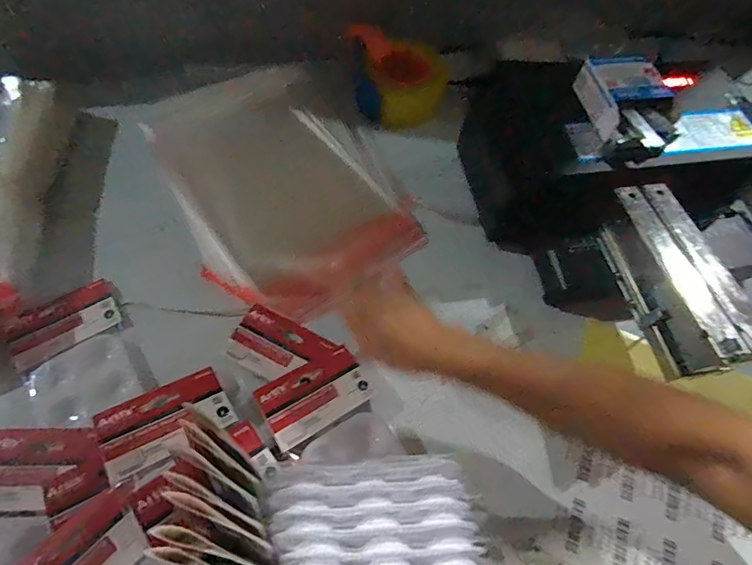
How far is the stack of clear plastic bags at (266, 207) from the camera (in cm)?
53.8
